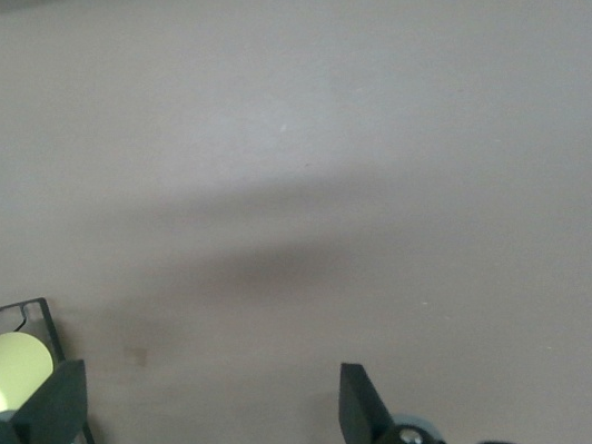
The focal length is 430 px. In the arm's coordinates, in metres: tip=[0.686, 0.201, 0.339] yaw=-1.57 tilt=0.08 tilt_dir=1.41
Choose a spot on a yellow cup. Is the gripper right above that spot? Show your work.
Yellow cup: at (11, 368)
Going straight down, the gripper lands at: (256, 236)
Offset right in the picture ≈ -0.239 m
Offset up in the picture ≈ -0.117 m
Picture right, in the arm's axes = (cos(yaw), sin(yaw)) = (cos(-1.57), sin(-1.57)) = (0.001, -1.000)
Picture up, in the arm's axes = (-sin(yaw), cos(yaw)) = (1.000, 0.001)
Move = offset right × picture right + offset up × picture up = -0.239 × (0.001, -1.000) + (-0.117) × (1.000, 0.001) = (-0.117, 0.239) m
New position = tip + move = (0.686, 0.201) + (-0.117, 0.239) = (0.569, 0.440) m
Distance to move = √((-0.117)² + 0.239²) = 0.266 m
Lined up (within 0.02 m)? 0.266 ≥ 0.02, so no
